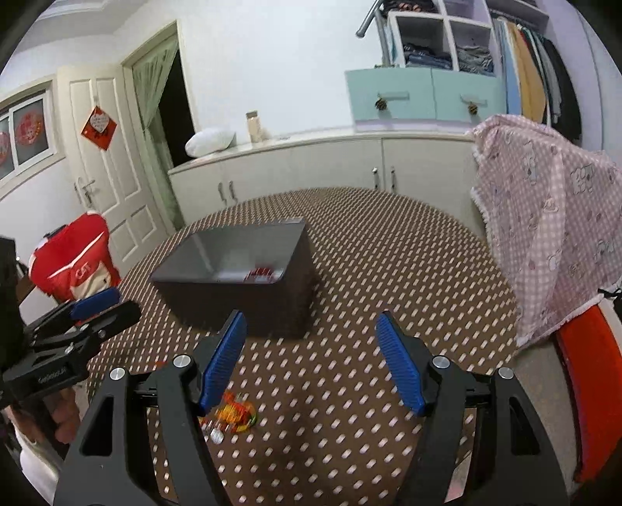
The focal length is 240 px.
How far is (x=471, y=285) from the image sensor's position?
8.00 inches

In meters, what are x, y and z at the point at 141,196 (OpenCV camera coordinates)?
(-1.540, -0.522, 1.754)

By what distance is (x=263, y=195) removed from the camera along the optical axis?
109.7 cm

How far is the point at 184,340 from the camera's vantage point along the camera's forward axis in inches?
8.09

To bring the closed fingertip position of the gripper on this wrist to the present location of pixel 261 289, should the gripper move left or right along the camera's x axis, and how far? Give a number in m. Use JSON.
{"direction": "left", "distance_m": 0.035}

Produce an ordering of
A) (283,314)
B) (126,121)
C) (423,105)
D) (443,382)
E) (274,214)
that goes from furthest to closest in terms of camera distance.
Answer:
1. (126,121)
2. (423,105)
3. (274,214)
4. (283,314)
5. (443,382)

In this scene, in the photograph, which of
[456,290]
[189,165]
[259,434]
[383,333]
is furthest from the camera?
[189,165]

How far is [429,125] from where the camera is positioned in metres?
0.824

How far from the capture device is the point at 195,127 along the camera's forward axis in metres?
1.442

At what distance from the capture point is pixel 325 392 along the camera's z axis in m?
0.151

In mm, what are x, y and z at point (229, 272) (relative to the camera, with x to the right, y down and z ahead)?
(-100, 23, 287)

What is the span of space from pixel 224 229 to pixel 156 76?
7.390 feet

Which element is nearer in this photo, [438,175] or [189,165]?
[438,175]

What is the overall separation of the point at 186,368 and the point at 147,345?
0.652 feet

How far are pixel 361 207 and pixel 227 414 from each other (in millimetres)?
356

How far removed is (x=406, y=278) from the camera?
9.21 inches

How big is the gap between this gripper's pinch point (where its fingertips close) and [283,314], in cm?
5.3

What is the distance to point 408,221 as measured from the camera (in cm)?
33.1

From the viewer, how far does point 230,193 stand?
3.706 ft

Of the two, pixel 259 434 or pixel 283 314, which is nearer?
pixel 259 434

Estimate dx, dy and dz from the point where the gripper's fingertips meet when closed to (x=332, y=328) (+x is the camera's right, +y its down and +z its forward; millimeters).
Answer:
(18, 28, 71)

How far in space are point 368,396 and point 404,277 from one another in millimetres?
132

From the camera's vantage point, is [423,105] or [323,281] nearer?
[323,281]

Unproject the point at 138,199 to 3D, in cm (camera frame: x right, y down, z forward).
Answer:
(-153.9, -49.0, 172.1)

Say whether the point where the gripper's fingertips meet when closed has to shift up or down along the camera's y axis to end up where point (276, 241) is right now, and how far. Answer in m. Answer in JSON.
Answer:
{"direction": "up", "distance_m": 0.050}

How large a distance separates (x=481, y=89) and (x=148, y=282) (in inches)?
49.68

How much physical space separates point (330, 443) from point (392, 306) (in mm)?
130
